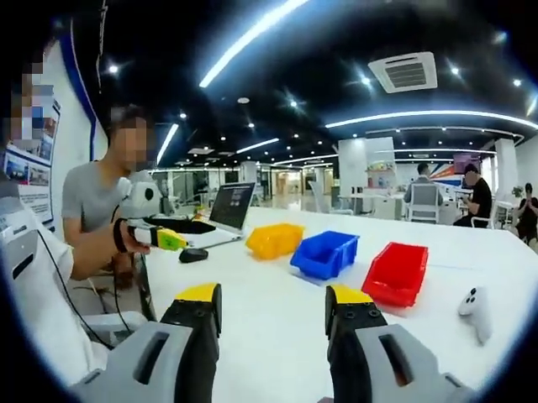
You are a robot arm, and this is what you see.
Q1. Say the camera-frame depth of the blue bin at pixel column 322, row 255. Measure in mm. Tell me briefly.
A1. About 495 mm.

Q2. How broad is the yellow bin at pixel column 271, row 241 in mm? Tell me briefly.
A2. The yellow bin at pixel column 271, row 241: about 180 mm.

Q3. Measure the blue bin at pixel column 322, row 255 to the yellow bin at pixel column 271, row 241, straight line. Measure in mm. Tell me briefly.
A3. Estimated: 156 mm.

